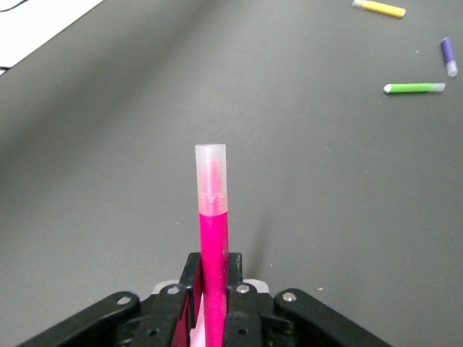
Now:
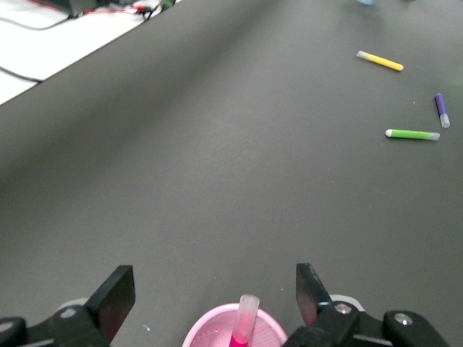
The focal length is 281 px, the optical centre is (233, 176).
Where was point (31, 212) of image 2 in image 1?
[8, 208]
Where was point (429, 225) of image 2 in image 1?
[431, 185]
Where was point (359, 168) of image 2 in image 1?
[355, 129]
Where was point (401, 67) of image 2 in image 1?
[403, 12]
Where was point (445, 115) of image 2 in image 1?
[452, 62]
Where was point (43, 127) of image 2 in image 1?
[13, 118]
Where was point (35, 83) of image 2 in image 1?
[3, 71]
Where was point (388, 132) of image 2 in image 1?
[386, 88]
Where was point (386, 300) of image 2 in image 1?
[383, 267]
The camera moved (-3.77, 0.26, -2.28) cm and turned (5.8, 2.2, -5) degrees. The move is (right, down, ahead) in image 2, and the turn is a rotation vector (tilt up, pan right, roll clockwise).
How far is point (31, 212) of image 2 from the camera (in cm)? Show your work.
In image 1: (8, 208)
Lens distortion: small
Corrected for the turn = (8, 208) rotated by (-5.8, -2.2, 5) degrees = (-17, 217)
Shift in x = -17 - 31 = -48 px
Pixels from centre = -17 - 233 = -250 px
Depth = (focal length * move right - pixels from centre * move ahead) / shift = (281 * (-3.77) - (-250) * (-2.28)) / (-48) = (-1059.37 - 570) / (-48) = -1629.37 / (-48) = 33.9 cm
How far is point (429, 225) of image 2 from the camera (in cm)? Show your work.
In image 1: (431, 185)
Lens distortion: small
Corrected for the turn = (431, 185) rotated by (-5.8, -2.2, 5) degrees = (415, 230)
Shift in x = 415 - 429 = -14 px
Pixels from centre = 415 - 233 = 182 px
Depth = (focal length * move right - pixels from centre * move ahead) / shift = (281 * (-3.77) - 182 * (-2.28)) / (-14) = (-1059.37 - (-414.96)) / (-14) = -644.41 / (-14) = 46.0 cm
